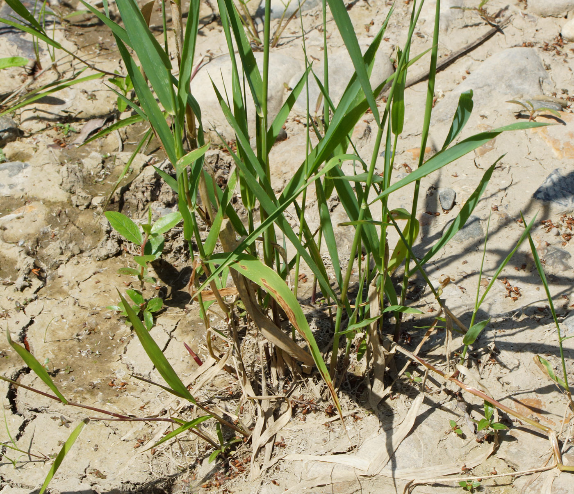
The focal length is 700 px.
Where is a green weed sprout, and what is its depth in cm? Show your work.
Position in the image: (534, 110)
Endpoints: (506, 101), (559, 116)
Span in pixels = √((559 - 506)² + (116 - 101)²) = 55 px
Physical span ≈ 6.5 cm
Depth = focal length × physical span / span in pixels = 700 × 6.5 / 55 = 82.7 cm
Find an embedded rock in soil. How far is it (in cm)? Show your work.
Position in the image: (499, 82)
Endpoints: (433, 113), (541, 62)
Span in pixels = √((541 - 433)² + (113 - 62)²) = 119 px
Physical span ≈ 15.0 cm
Depth = focal length × physical span / span in pixels = 700 × 15.0 / 119 = 88.2 cm
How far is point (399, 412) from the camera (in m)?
0.641
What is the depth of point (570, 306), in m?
0.669
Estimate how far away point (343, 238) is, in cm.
79.1
